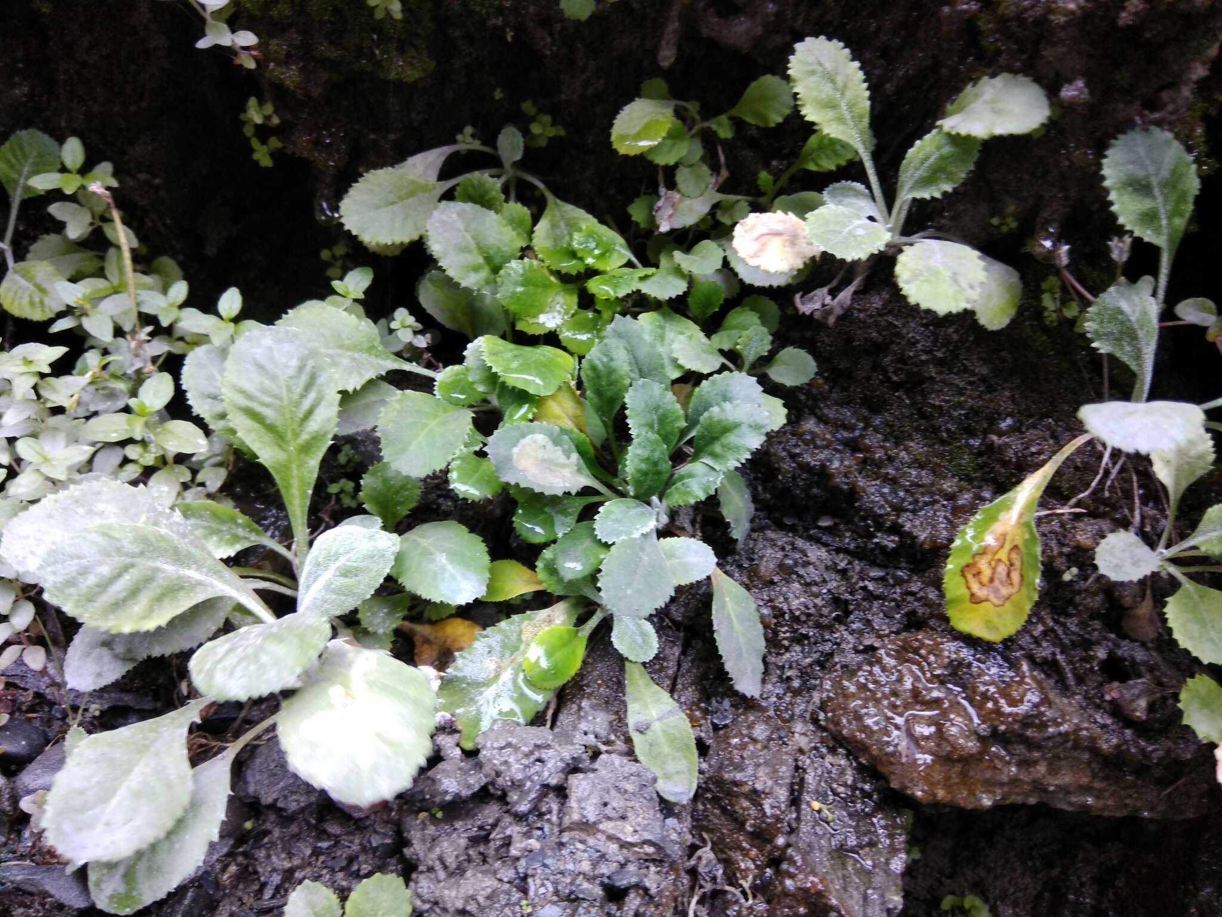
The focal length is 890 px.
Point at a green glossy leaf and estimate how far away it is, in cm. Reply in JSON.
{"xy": [283, 411], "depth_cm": 25.8}
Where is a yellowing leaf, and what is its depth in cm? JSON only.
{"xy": [999, 560], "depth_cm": 24.2}
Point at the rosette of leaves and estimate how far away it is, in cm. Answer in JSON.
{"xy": [602, 505], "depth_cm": 26.4}
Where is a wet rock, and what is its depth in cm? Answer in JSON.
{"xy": [1002, 734], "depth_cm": 23.7}
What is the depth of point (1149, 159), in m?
0.244
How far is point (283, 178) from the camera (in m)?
0.339
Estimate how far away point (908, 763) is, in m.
0.237
